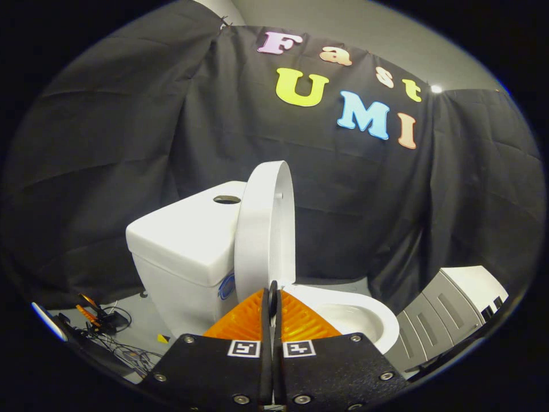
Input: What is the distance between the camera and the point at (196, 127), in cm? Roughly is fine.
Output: About 87 cm.
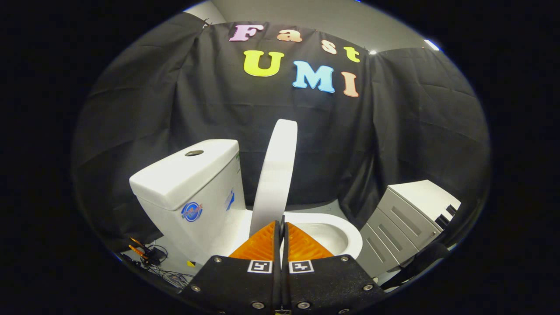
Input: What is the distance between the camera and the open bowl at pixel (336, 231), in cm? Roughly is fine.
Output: About 50 cm.
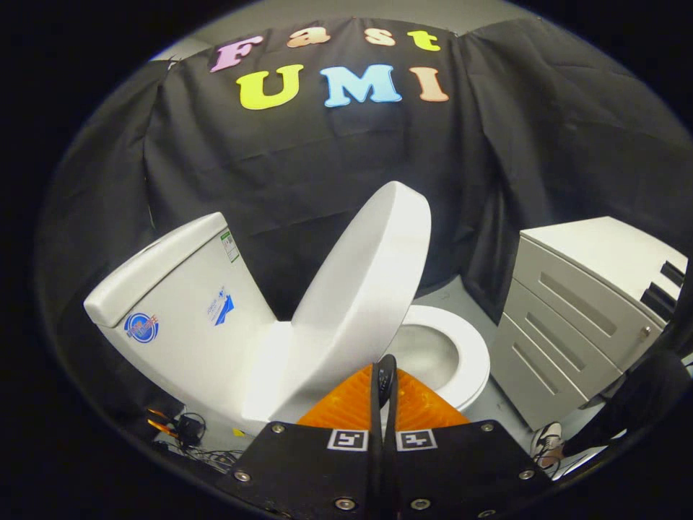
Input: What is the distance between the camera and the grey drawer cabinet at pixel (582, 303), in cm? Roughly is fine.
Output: About 23 cm.
